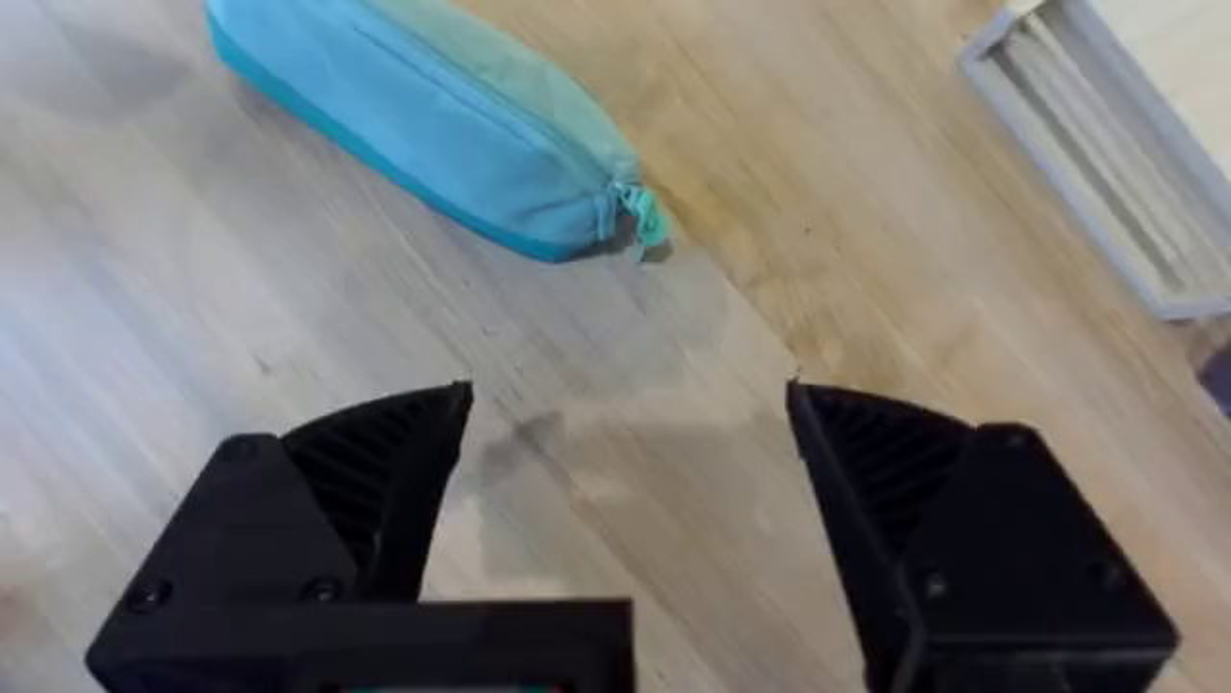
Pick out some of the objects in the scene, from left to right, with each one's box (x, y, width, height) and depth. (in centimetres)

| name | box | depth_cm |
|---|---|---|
| blue pencil case | [208, 0, 459, 262] | 28.2 |
| gray wooden tray | [962, 0, 269, 320] | 37.7 |

